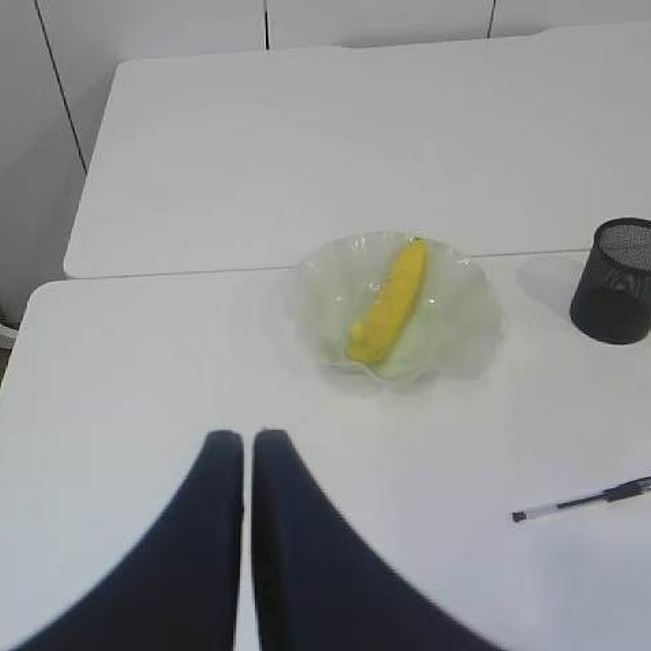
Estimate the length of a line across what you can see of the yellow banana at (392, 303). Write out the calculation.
Real size ~ 3.9 cm
Edge pixels: (377, 293), (409, 314)
Apparent size = sqrt((409 - 377)**2 + (314 - 293)**2) = 38 px
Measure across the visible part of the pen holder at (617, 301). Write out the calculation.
Real size ~ 12.7 cm
Edge pixels: (604, 340), (645, 220)
Apparent size = sqrt((645 - 604)**2 + (340 - 220)**2) = 127 px
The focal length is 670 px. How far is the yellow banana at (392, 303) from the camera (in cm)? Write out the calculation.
Depth = focal length * real size / apparent size = 670 * 3.9 / 38 = 68.8 cm
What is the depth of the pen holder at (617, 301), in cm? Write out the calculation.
Depth = focal length * real size / apparent size = 670 * 12.7 / 127 = 67.0 cm
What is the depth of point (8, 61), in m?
1.26
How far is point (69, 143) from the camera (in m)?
1.38
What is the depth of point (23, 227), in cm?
154.8
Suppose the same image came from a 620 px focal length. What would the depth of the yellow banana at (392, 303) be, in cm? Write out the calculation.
Depth = focal length * real size / apparent size = 620 * 3.9 / 38 = 63.6 cm
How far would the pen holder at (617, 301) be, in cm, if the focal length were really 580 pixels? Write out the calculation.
Depth = focal length * real size / apparent size = 580 * 12.7 / 127 = 58.0 cm
